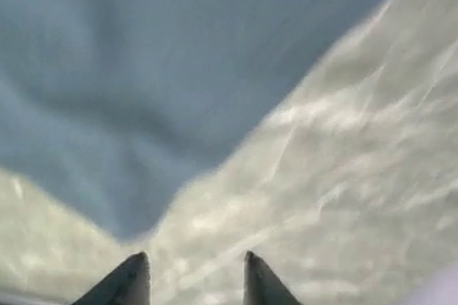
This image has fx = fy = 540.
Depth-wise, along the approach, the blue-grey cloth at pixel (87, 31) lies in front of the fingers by 8.3 cm.
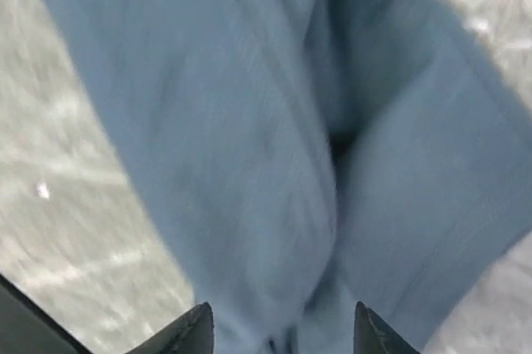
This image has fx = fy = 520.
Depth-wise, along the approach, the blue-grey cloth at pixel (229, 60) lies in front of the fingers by 4.9 cm.
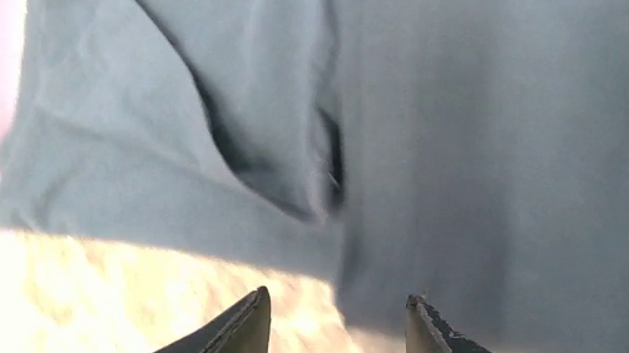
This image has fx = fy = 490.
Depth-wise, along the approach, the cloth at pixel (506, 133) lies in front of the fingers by 6.9 cm.
